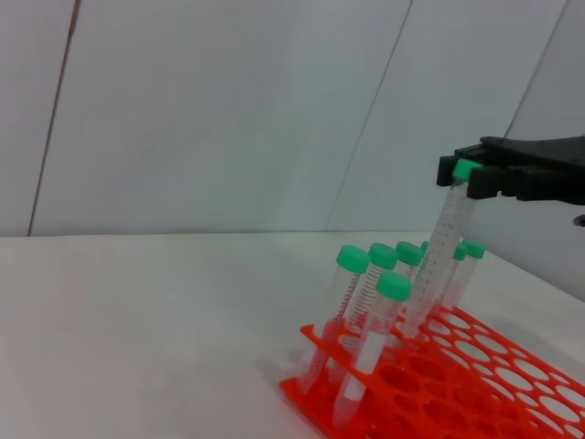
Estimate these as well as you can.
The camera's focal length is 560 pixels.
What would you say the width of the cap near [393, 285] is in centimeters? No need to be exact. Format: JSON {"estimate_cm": 2}
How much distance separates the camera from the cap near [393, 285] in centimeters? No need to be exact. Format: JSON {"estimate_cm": 34}
